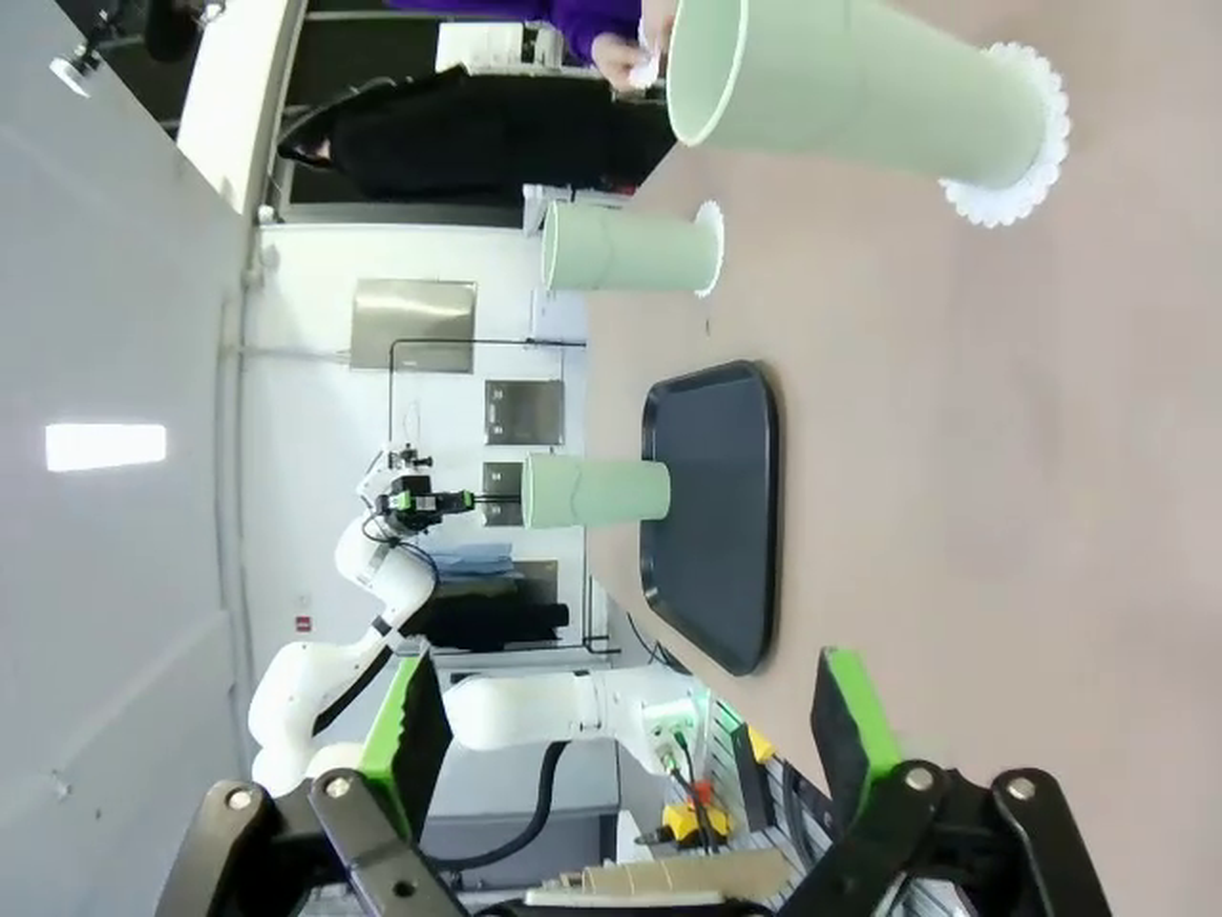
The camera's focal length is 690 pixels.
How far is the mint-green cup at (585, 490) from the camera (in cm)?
76.0
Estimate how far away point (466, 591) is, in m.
4.182
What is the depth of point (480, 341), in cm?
437.2
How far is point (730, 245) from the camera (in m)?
0.609
